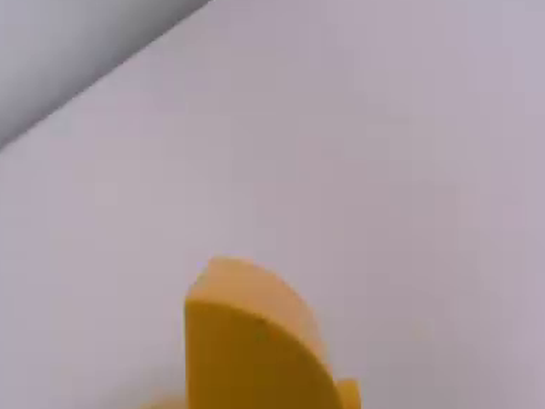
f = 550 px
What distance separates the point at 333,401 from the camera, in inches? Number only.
2.8
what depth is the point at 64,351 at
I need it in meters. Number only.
0.306
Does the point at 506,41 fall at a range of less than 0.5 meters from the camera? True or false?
true
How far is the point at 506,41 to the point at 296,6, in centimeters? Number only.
11.8
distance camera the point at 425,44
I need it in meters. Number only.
0.287
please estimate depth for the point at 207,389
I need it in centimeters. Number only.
7.0
